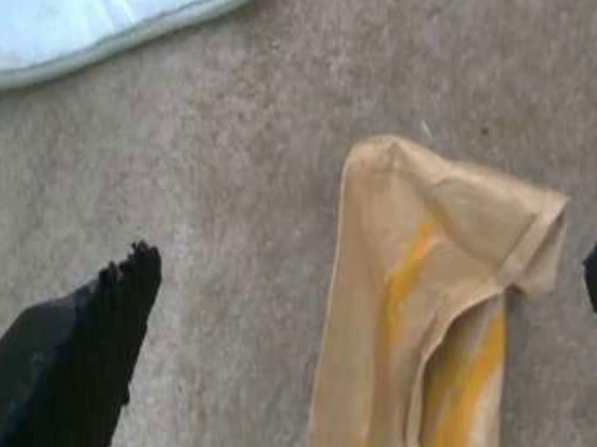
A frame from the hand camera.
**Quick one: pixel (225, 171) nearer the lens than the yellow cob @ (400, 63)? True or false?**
yellow cob not visible

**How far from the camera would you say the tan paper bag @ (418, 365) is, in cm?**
21

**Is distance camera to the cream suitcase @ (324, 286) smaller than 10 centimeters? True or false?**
not in this picture

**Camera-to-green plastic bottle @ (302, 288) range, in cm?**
no green plastic bottle visible

